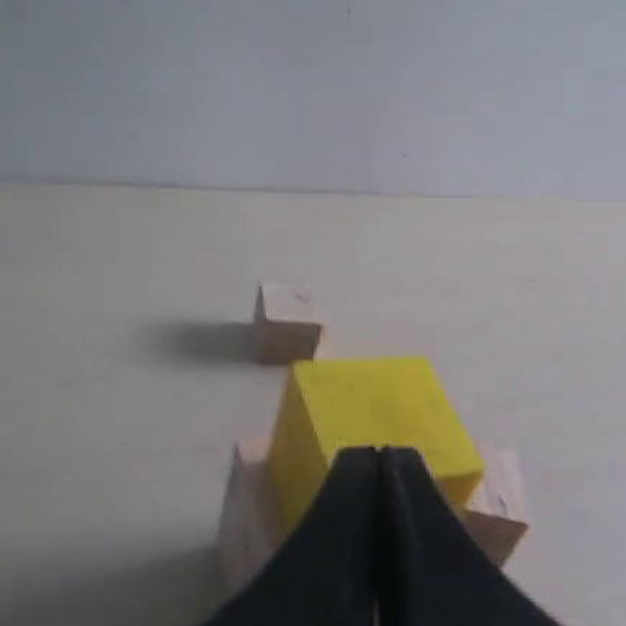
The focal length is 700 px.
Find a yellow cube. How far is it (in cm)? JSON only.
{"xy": [343, 401], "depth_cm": 26.9}
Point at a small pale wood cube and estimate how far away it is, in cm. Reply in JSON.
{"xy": [288, 325], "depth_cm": 45.3}
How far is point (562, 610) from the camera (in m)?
0.388
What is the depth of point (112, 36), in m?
0.503
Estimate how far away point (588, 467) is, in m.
0.480
